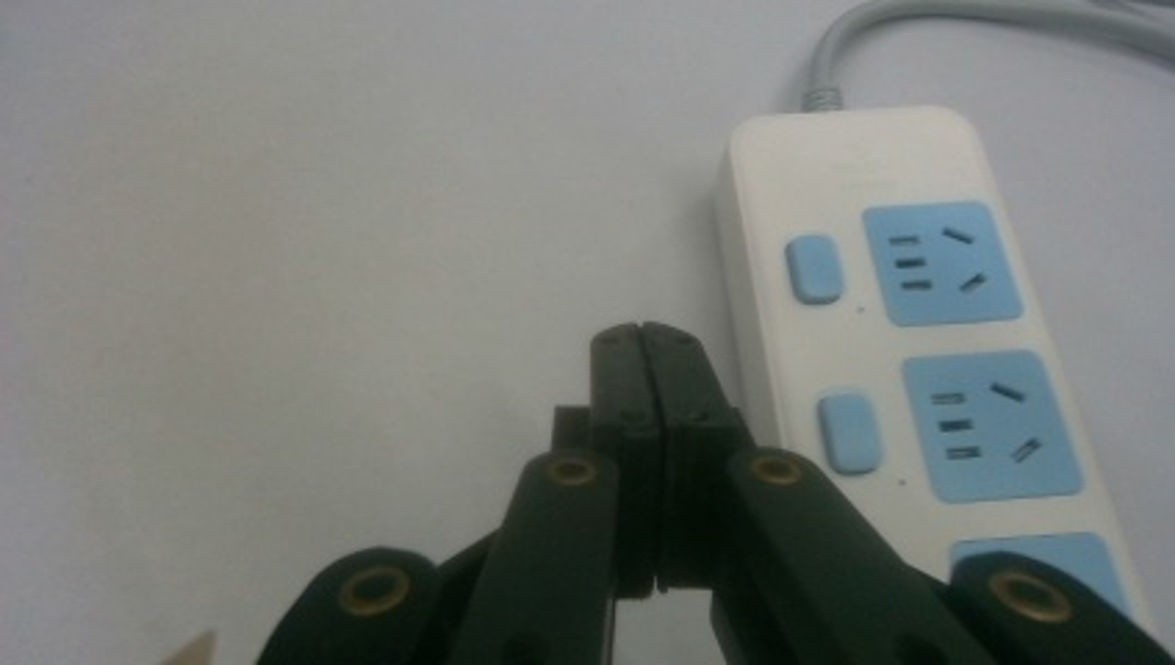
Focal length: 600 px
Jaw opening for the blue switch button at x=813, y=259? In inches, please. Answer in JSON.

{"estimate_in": 0.5}

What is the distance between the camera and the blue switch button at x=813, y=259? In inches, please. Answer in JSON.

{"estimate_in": 5.9}

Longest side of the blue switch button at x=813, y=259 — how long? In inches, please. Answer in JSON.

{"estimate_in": 0.7}

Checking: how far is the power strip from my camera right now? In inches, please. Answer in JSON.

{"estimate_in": 5.6}

